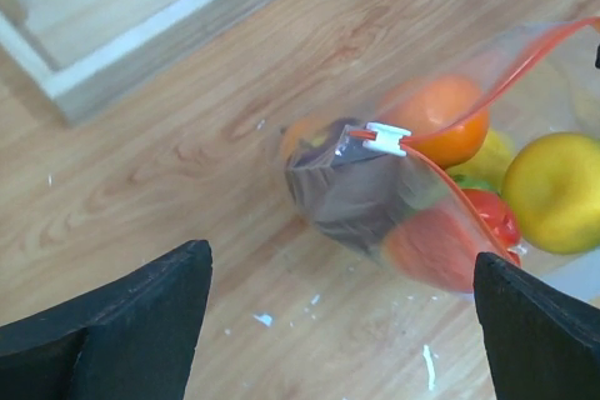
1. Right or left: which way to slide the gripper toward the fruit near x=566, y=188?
Right.
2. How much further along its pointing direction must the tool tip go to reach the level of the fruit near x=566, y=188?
It's 11 centimeters.
